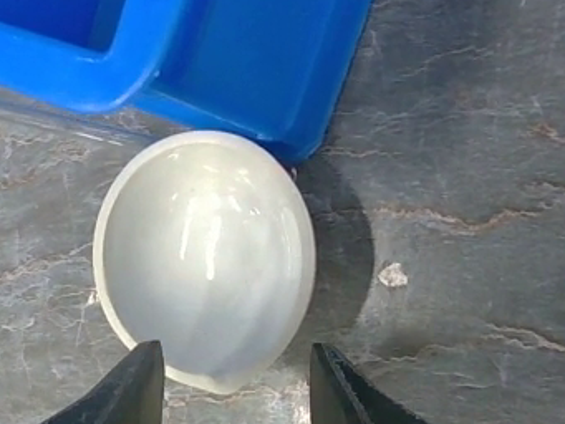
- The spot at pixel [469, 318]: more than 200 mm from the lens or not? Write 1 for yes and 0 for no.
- 0
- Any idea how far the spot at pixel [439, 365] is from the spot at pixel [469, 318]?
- 1.4 cm
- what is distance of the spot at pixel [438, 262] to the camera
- 16.3 cm
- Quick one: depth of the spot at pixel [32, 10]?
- 17.8 cm
